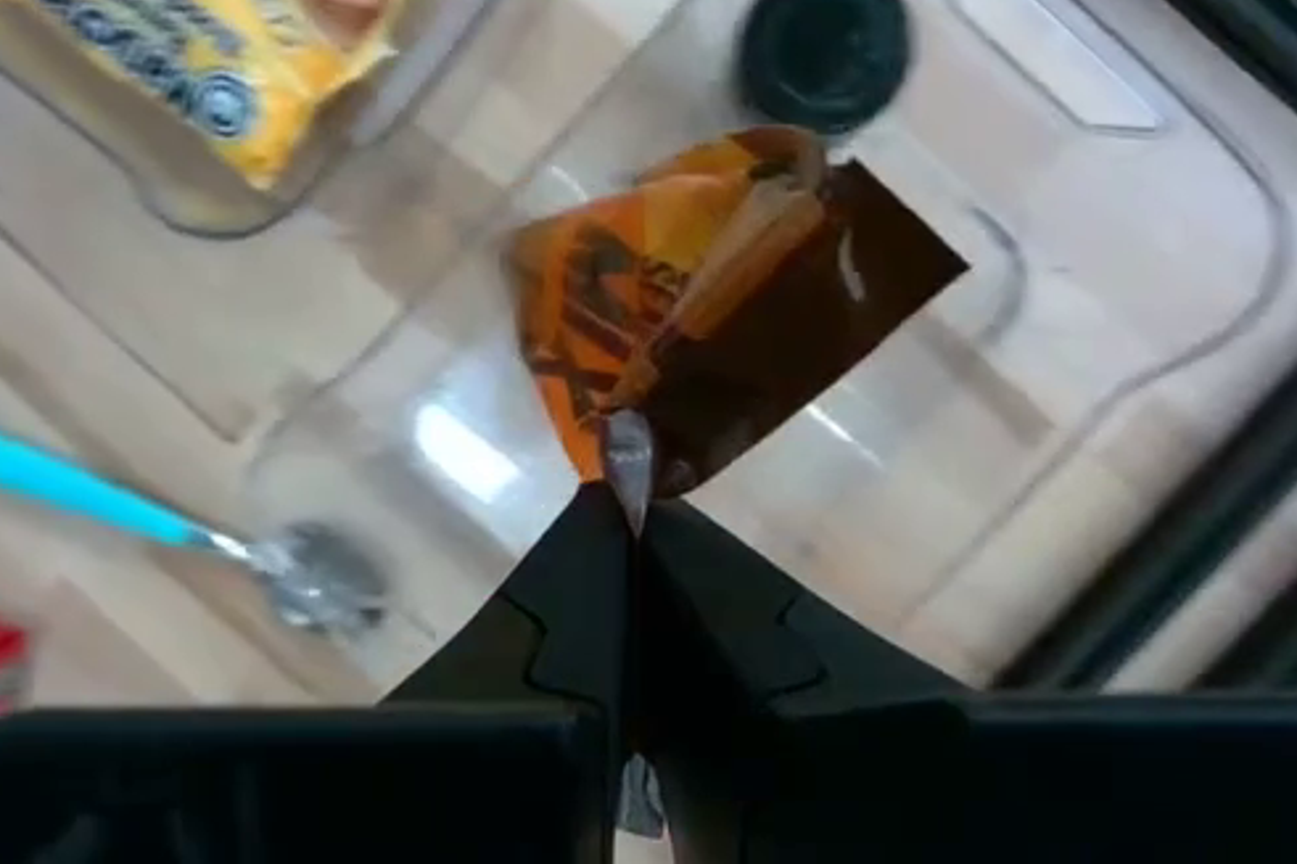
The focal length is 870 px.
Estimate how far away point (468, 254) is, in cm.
33.3
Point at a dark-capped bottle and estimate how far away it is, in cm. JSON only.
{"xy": [828, 33], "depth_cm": 21.6}
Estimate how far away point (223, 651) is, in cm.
34.6
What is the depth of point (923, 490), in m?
0.327
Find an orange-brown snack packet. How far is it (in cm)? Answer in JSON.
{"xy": [735, 310], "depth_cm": 9.8}
